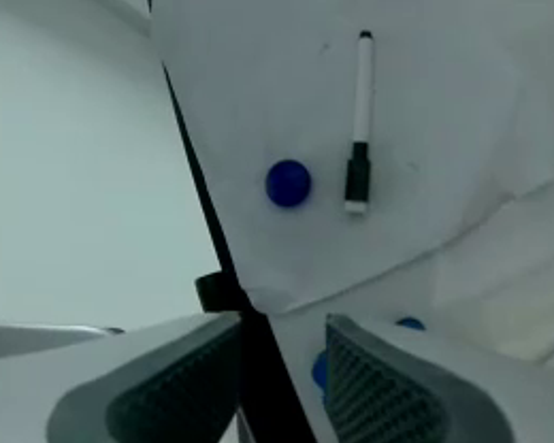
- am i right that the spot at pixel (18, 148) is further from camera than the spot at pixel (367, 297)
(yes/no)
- yes
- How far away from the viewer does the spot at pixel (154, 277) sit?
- 6.3 feet
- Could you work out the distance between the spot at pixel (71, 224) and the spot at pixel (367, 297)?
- 5.6 feet
